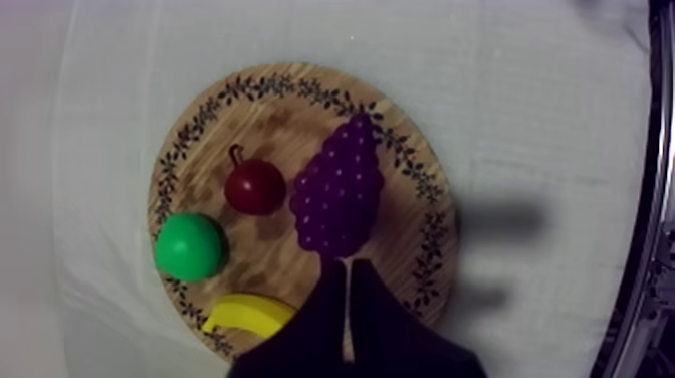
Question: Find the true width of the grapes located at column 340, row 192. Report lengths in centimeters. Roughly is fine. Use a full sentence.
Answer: To grasp the grapes located at column 340, row 192, the gripper must open about 10cm.

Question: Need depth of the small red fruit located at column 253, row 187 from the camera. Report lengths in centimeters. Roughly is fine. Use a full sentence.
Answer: Along the camera's viewing axis, the small red fruit located at column 253, row 187 is 33cm out.

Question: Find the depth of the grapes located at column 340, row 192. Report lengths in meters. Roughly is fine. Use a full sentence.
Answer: The grapes located at column 340, row 192 lies at roughly 0.29m from the camera.

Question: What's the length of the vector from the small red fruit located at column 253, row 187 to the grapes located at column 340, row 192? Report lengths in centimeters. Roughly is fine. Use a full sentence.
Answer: Measured point to point, the small red fruit located at column 253, row 187 and the grapes located at column 340, row 192 are 8cm apart.

